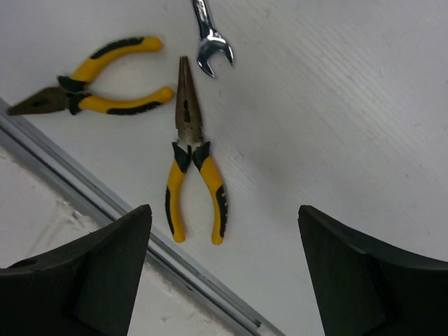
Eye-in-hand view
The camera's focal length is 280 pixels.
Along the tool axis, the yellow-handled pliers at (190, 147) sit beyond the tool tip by 87 millimetres.
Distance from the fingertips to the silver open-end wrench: 134 millimetres.
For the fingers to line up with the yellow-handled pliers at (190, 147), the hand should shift 28 millimetres to the left.
